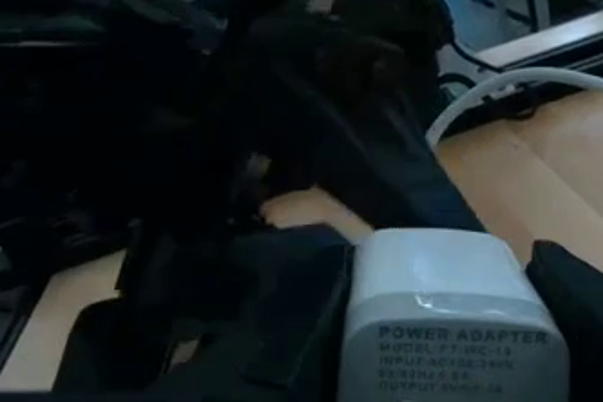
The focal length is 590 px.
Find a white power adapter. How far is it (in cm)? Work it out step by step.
Pixel: (453, 368)
Opposite edges: (341, 361), (567, 361)
Size in the image = 567 - 341 = 226 px
True size ~ 2.9 cm
Distance from the camera = focal length * true size / size in the image = 590 * 2.9 / 226 = 7.6 cm
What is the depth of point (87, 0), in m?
0.133
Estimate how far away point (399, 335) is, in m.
0.073
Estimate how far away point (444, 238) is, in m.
0.097
